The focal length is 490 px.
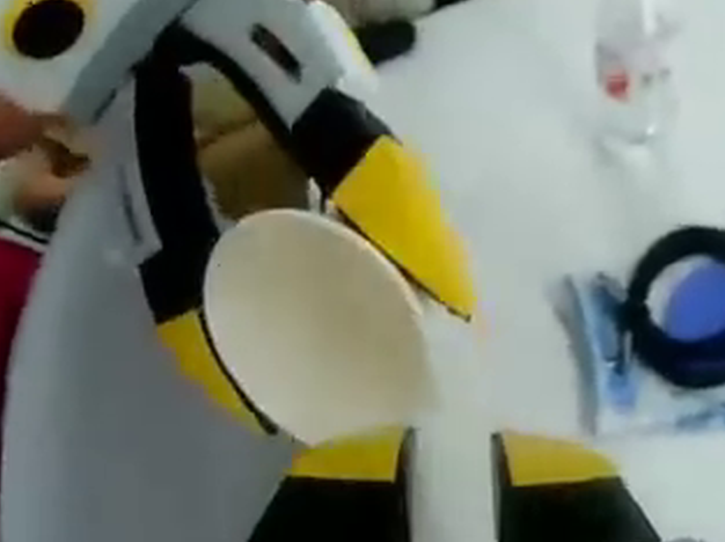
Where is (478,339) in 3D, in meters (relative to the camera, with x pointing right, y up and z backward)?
(0.075, -0.046, -0.315)

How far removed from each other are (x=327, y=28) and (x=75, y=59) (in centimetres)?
8.1

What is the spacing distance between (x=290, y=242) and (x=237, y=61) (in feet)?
0.186

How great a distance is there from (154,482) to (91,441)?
49 millimetres

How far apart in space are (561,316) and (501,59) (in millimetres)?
279

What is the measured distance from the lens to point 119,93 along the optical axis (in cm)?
15.2

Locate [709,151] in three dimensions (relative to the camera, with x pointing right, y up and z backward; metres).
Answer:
(0.267, 0.089, -0.305)

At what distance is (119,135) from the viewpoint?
0.154 metres

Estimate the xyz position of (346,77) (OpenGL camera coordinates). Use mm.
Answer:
(-6, 54, -130)

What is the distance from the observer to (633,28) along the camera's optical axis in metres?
0.237

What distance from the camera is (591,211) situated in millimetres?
326

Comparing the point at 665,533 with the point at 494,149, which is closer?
the point at 665,533

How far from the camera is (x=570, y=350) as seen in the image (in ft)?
0.940

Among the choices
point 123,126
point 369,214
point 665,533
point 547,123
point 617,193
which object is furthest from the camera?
point 547,123

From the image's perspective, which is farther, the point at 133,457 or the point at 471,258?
the point at 471,258

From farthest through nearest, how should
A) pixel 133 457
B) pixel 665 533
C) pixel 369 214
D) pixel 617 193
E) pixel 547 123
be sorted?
pixel 547 123 → pixel 617 193 → pixel 133 457 → pixel 665 533 → pixel 369 214

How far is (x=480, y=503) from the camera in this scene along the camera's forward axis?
0.264 meters

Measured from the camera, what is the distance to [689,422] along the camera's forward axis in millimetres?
233

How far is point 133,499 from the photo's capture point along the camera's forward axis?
0.823ft

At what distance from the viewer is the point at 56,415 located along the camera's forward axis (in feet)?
0.731

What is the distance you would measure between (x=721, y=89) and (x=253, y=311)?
42.1cm

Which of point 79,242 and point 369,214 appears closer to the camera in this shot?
point 369,214

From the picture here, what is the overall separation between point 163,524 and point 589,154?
1.330 feet
